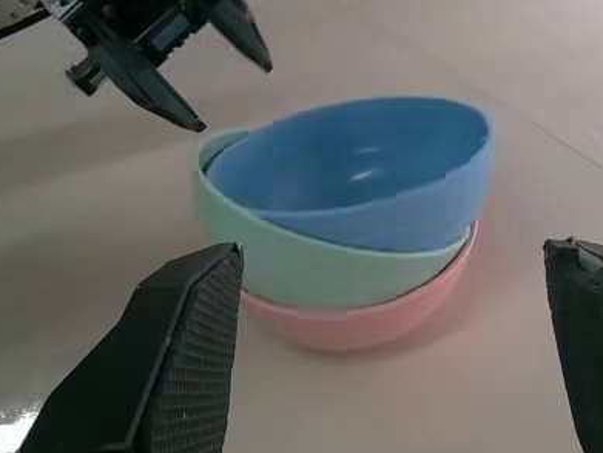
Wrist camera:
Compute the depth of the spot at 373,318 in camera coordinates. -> Around 10.5 in.
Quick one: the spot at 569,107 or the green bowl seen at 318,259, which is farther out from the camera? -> The spot at 569,107 lies farther out.
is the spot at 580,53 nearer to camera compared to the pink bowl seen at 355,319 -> No.
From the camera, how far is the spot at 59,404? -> Depth: 2.5 in.
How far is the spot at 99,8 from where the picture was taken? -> It's roughly 9.7 in from the lens.
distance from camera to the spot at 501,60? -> I'd say 20.4 in.
